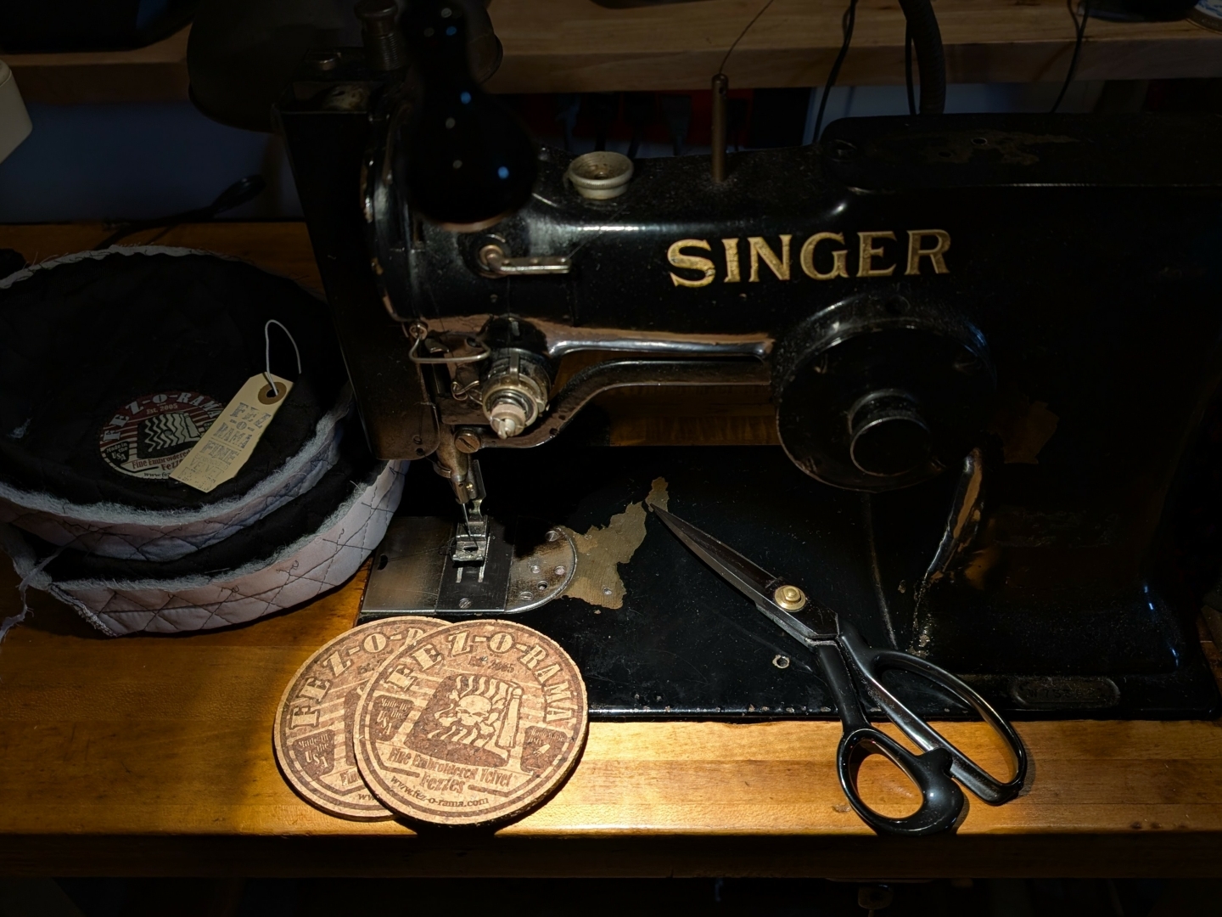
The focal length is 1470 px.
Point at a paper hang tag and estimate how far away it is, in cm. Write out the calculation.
Pixel: (232, 434)
Opposite edges: (189, 484), (280, 378)
Span in pixels = √((280 − 189)² + (484 − 378)²) = 140 px
Real span ≈ 6.5 cm
Depth = focal length × real span / span in pixels = 1470 × 6.5 / 140 = 68.2 cm
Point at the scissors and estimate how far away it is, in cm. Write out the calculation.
Pixel: (864, 672)
Opposite edges: (655, 506), (1000, 803)
Span in pixels = √((1000 − 655)² + (803 − 506)²) = 455 px
Real span ≈ 19.8 cm
Depth = focal length × real span / span in pixels = 1470 × 19.8 / 455 = 64.0 cm
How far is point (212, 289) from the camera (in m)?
0.759
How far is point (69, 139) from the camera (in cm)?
95.8
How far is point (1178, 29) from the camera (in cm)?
74.5
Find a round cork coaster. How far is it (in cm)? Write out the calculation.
Pixel: (471, 722)
Opposite edges: (361, 767), (583, 681)
Span in pixels = √((583 − 361)² + (767 − 681)²) = 238 px
Real span ≈ 10.3 cm
Depth = focal length × real span / span in pixels = 1470 × 10.3 / 238 = 63.6 cm
